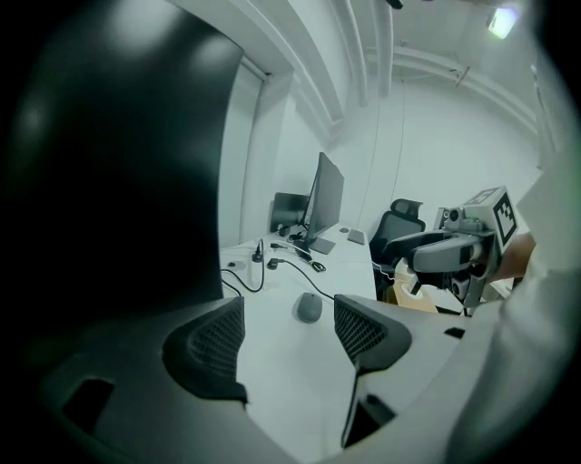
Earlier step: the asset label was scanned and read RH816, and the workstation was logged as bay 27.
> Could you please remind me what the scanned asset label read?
RH816
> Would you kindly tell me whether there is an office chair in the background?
Yes, there is a dark office chair in the background.
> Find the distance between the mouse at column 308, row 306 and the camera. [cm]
30.5 centimeters
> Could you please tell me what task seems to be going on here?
The gripper seems to be reaching for the computer mouse on the white desk.
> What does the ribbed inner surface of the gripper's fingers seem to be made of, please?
Black rubber or soft plastic
